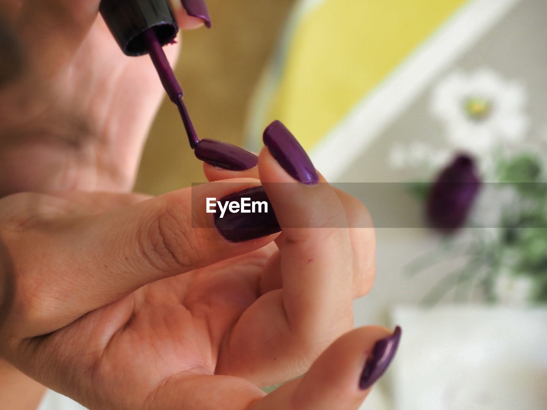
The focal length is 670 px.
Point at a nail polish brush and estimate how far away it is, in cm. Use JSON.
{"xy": [169, 81], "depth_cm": 15.6}
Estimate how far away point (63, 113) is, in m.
0.197
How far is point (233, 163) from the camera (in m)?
0.149
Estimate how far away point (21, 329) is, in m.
0.140
